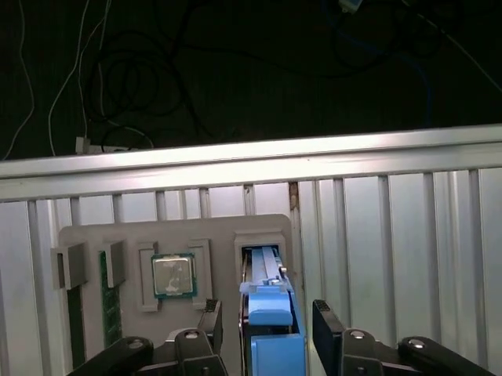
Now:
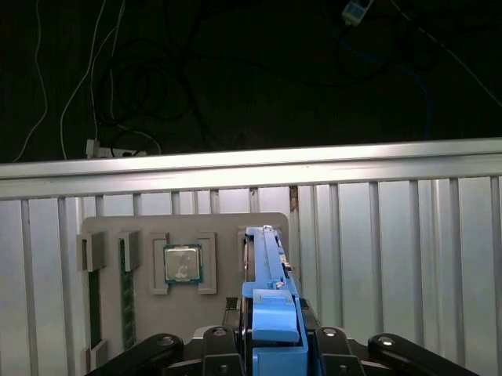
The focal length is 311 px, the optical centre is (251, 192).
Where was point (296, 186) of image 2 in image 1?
[296, 181]
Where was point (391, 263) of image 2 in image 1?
[404, 265]
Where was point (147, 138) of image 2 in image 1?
[139, 134]
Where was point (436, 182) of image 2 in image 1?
[453, 173]
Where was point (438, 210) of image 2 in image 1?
[456, 205]
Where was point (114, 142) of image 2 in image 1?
[104, 139]
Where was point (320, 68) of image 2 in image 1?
[316, 58]
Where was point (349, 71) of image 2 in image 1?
[346, 60]
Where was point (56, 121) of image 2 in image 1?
[43, 118]
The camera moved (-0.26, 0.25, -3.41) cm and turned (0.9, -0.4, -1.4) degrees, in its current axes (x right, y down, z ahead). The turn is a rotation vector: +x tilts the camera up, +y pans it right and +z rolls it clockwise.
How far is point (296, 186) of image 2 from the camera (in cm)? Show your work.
Match in image 1: (296, 181)
Lens distortion: small
Without the rotation = (296, 181) rotated by (-0.9, 0.4, 1.4) degrees = (298, 187)
Shift in x = 298 - 296 = 2 px, too small to triangulate
Depth by eye: about 31.4 cm
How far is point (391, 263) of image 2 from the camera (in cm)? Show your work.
Match in image 1: (404, 265)
Lens distortion: small
Without the rotation = (404, 265) rotated by (-0.9, 0.4, 1.4) degrees = (405, 274)
Shift in x = 405 - 391 = 14 px
Pixels from centre = 405 - 251 = 154 px
Depth = (focal length * move right - pixels from centre * move ahead) / shift = (311 * (-0.26) - 154 * (-3.41)) / 14 = (-80.86 - (-525.14)) / 14 = 444.28 / 14 = 31.7 cm
